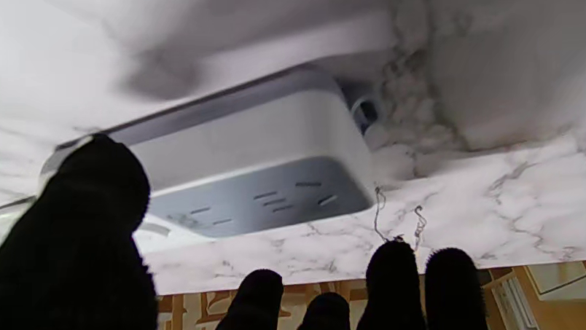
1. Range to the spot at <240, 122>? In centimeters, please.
10.6 centimeters
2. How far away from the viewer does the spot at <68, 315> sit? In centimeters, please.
5.5 centimeters
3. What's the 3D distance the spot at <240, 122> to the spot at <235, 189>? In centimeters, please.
1.9 centimeters
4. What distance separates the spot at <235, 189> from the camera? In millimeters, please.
110 millimeters
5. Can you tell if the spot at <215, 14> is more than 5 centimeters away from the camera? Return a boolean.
true
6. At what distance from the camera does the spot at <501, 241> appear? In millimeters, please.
281 millimeters
